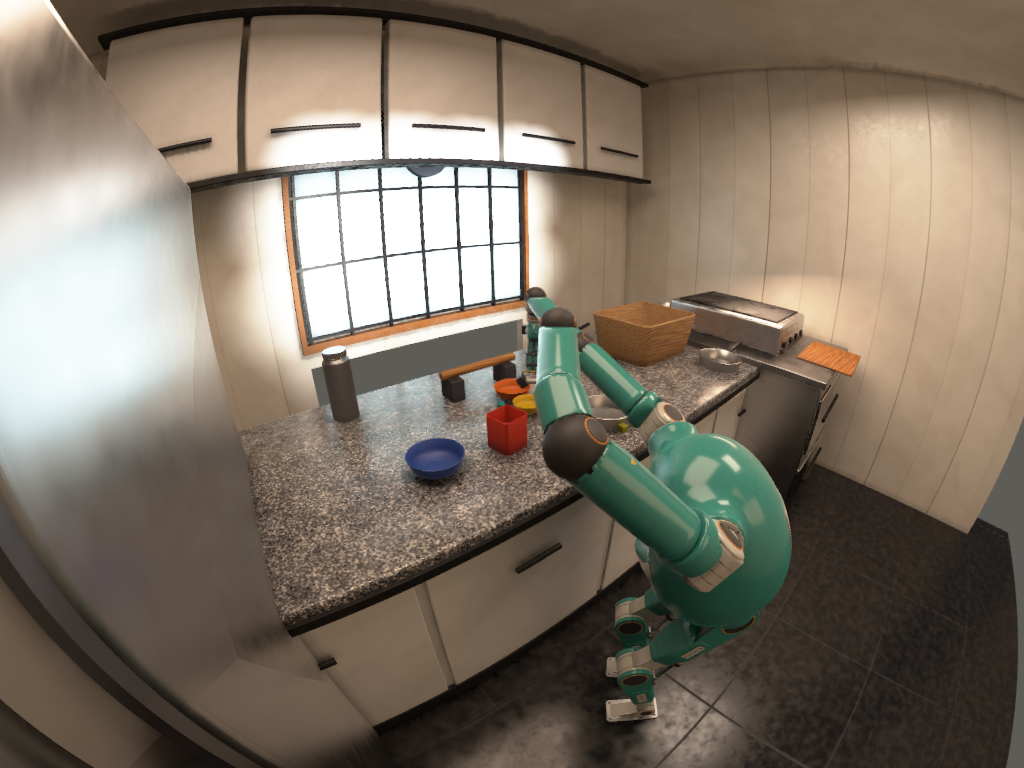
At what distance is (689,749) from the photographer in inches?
37.22

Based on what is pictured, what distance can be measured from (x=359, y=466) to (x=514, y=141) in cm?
199.4

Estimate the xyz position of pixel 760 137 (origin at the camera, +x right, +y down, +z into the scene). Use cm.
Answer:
(179.5, -178.0, 216.4)

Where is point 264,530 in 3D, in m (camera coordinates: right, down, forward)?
(-0.670, 0.396, 0.907)

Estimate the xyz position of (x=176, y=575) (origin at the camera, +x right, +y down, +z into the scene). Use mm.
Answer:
(-321, 183, 263)

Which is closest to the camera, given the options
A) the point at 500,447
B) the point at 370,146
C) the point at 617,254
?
the point at 500,447

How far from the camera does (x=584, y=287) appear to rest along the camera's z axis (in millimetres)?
3327

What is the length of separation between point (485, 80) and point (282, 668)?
2.60m

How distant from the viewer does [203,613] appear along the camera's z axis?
0.936 feet

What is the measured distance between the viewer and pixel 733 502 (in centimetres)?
66.9

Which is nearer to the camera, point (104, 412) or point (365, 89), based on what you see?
point (104, 412)

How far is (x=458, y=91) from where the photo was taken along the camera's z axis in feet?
5.91

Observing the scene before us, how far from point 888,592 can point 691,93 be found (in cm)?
368.6

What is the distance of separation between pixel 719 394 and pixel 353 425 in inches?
60.17

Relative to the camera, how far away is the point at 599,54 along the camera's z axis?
221.4 cm

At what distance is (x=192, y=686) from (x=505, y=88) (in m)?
2.66

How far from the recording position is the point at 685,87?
245.2cm

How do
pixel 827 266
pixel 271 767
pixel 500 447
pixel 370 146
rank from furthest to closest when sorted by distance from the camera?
pixel 827 266, pixel 370 146, pixel 500 447, pixel 271 767

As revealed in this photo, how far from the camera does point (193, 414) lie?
0.57 m

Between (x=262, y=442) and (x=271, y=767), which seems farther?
(x=262, y=442)

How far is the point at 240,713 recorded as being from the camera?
230mm

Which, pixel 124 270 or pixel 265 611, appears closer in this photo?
pixel 124 270

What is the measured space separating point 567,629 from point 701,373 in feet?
4.44
